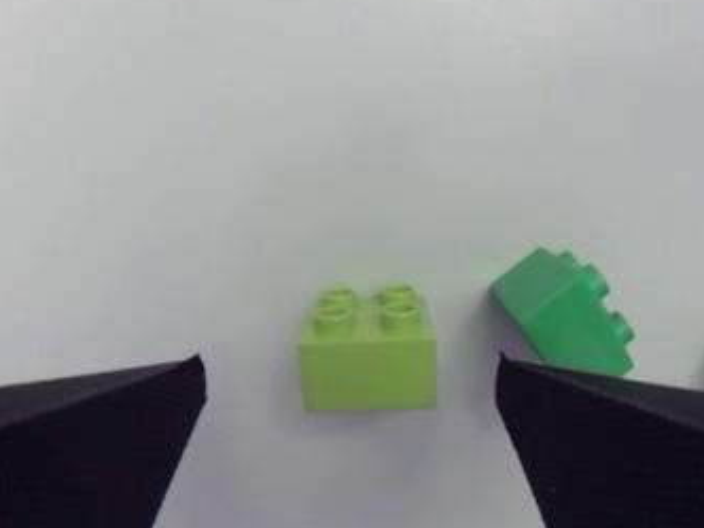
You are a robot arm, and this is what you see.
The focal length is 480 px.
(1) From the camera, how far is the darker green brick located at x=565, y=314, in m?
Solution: 0.102 metres
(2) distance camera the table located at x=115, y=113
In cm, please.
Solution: 12.8 centimetres
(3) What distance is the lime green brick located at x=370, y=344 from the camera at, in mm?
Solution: 104 millimetres
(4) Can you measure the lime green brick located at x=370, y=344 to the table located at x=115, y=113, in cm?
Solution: 10.1 centimetres
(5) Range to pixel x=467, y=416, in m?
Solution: 0.144 metres
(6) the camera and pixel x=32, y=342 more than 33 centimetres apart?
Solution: No
